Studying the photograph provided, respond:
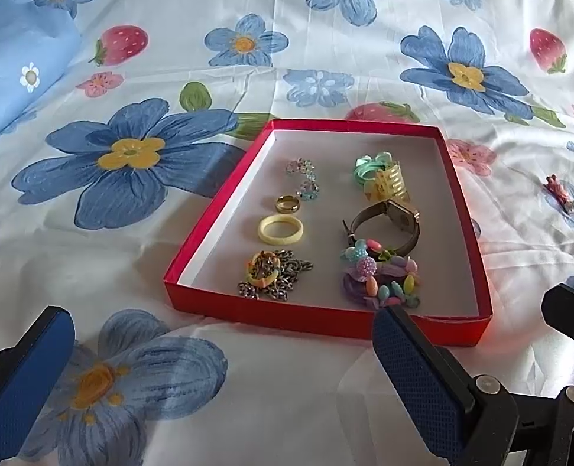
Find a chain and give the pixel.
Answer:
(273, 273)

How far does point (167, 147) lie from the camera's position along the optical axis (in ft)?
1.33

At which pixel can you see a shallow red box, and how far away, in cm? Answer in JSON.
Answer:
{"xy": [461, 216], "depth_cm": 29.0}

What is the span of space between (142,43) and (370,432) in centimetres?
67.8

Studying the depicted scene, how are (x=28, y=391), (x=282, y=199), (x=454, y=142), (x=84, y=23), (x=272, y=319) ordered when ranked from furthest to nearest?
(x=84, y=23), (x=454, y=142), (x=282, y=199), (x=272, y=319), (x=28, y=391)

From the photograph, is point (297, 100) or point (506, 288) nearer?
point (506, 288)

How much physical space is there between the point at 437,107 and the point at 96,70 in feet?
1.92

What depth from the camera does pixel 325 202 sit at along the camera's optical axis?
0.34 m

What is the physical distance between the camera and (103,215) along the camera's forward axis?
309 millimetres

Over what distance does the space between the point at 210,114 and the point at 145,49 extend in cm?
25.4

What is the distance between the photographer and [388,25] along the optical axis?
1.899ft

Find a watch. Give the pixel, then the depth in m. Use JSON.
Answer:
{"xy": [392, 222], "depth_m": 0.315}

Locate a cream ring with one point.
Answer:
(281, 230)

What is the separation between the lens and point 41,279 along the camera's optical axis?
24.2 centimetres

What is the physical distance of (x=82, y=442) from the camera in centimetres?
14.5

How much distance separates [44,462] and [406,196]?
33.9 cm

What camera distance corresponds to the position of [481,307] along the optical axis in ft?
0.71

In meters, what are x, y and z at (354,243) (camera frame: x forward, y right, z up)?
(0.286, 0.053, -0.008)

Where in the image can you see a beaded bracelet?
[380, 282]

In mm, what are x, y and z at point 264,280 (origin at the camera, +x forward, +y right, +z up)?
(253, -15, -33)

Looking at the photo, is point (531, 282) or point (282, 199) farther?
point (282, 199)

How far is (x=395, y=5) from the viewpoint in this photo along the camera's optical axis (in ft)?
1.83
